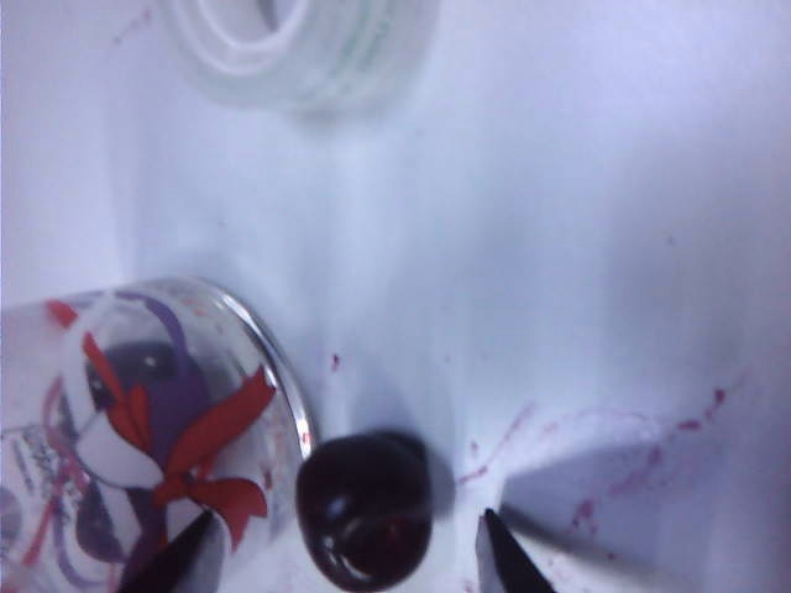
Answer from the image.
- the glossy dark cherry seen at (363,487) lateral position vs fingertips: 0.2 cm to the right.
- the glossy dark cherry seen at (363,487) depth estimate: 9.7 cm.
